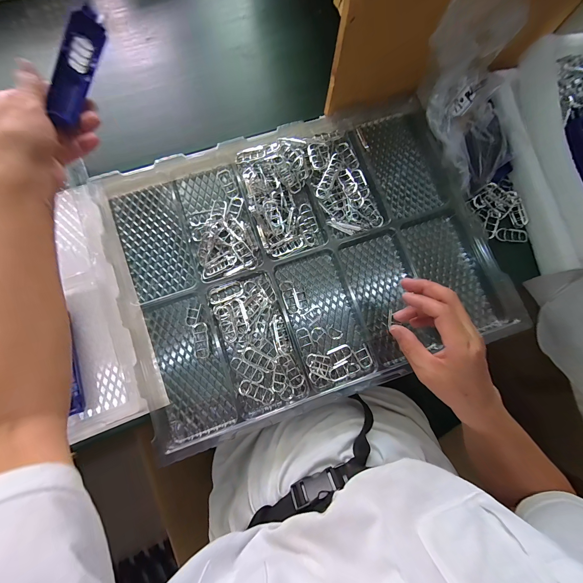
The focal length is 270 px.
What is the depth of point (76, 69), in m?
0.335
